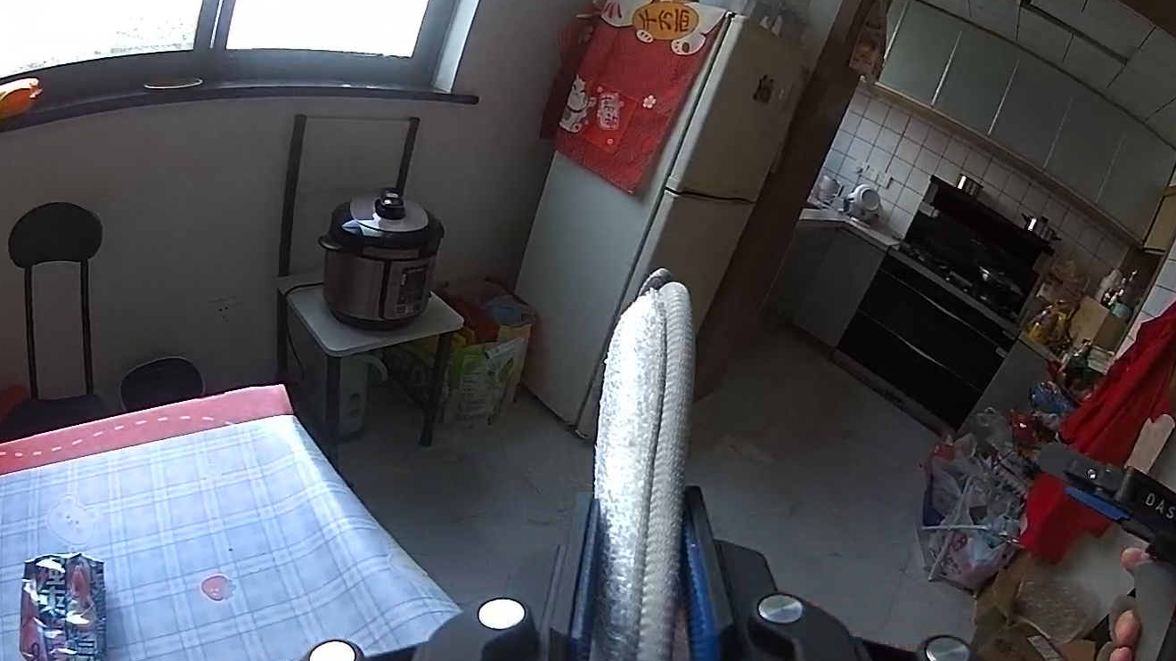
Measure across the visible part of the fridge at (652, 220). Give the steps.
True size ≈ 64.1 cm
Endpoints: (548, 173), (730, 255)
Size in pixels = sqrt((730 - 548)^2 + (255 - 173)^2) = 200 px
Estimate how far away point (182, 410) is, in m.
0.430
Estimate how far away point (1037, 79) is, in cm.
219.8
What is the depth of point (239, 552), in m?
0.349
